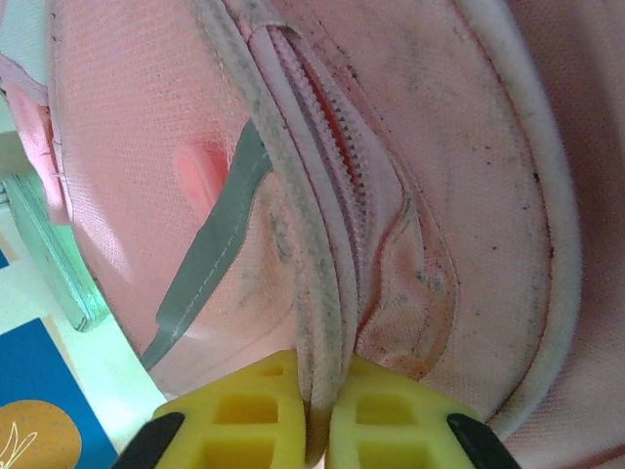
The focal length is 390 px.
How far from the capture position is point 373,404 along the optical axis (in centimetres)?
7.1

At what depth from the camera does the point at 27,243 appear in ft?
2.153

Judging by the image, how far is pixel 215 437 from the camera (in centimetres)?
5.9

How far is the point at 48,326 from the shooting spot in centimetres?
68.2

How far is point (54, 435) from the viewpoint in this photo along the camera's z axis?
2.081ft

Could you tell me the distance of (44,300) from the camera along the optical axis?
0.693 meters

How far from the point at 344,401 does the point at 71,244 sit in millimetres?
541

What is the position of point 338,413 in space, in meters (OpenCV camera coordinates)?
(0.005, 0.029, 0.063)

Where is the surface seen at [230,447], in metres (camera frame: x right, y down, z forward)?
(-0.012, 0.033, 0.060)

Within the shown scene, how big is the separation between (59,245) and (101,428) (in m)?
0.373

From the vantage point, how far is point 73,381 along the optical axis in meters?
0.672

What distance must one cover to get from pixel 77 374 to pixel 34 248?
0.774ft

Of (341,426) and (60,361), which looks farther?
(60,361)

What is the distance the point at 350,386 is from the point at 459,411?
0.019m

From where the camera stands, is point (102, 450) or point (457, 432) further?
point (102, 450)

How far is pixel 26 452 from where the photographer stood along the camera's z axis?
0.610 metres
